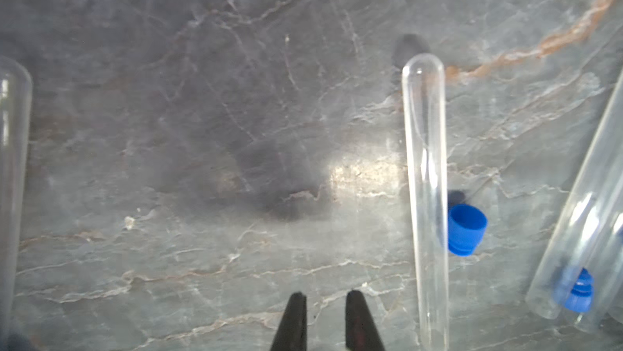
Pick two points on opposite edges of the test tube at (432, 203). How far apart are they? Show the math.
Real span ≈ 1.6 cm
Edge pixels: (410, 204), (446, 203)
Span in pixels = √((446 − 410)² + (204 − 203)²) = 36 px
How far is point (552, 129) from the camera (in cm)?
11.1
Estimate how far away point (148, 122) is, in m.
0.091
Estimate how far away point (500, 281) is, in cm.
14.7
